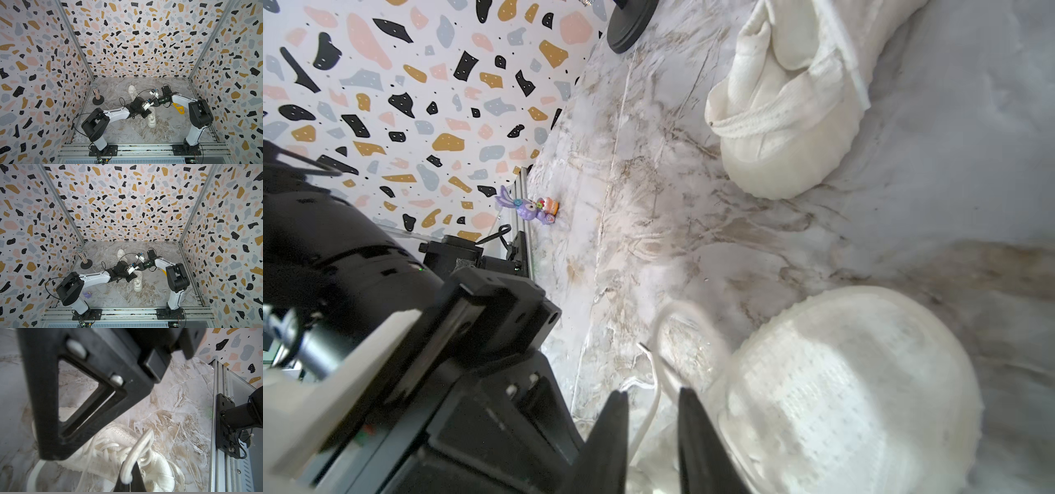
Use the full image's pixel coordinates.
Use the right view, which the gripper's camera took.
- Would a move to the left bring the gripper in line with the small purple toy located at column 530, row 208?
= Yes.
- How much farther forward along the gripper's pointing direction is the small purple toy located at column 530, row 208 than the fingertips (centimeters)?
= 35.5
